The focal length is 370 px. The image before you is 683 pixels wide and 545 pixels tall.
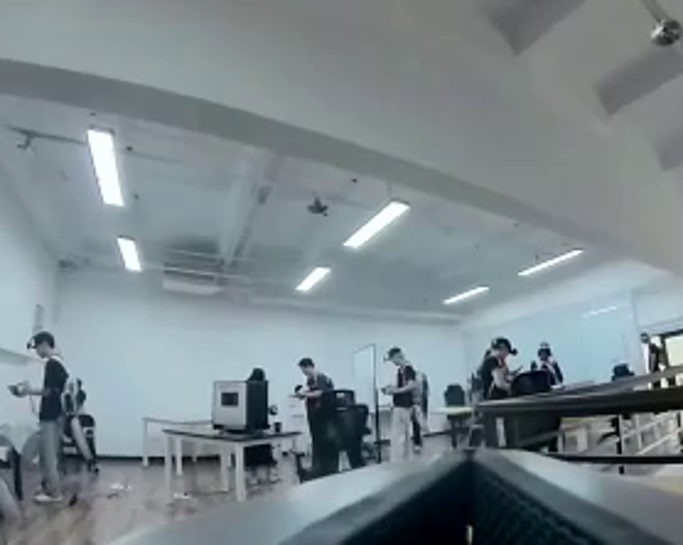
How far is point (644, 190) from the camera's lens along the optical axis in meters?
2.927

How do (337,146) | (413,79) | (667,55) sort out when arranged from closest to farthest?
(337,146) → (413,79) → (667,55)

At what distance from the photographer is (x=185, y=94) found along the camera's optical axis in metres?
1.372

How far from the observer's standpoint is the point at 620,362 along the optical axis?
4.081 metres

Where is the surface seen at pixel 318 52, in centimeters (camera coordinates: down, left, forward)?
(-103.5, 15.6, 166.2)

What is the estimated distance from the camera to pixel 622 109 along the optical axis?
267.0 centimetres

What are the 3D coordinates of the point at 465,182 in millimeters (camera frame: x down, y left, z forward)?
(-486, -643, 1868)

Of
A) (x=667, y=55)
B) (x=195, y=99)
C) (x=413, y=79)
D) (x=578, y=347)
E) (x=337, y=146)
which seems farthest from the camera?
(x=578, y=347)

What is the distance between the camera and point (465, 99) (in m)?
2.014

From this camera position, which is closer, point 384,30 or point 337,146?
point 337,146

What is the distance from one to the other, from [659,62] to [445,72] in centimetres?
230.5

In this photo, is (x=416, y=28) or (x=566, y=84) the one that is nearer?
(x=416, y=28)

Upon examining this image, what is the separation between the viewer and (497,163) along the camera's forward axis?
1.998 metres

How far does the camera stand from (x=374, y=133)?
1.680m

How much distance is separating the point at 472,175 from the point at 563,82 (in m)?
1.864

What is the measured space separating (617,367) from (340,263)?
458.6 centimetres

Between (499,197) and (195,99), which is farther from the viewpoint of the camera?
(499,197)

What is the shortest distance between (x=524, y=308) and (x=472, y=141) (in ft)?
13.808

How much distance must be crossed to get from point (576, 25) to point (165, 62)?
2814 mm

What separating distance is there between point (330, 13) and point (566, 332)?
5044mm

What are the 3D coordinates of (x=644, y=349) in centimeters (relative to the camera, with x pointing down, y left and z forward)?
(111.6, -404.0, 386.7)

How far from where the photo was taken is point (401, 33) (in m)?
1.926

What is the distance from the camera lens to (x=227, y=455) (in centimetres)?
401.6
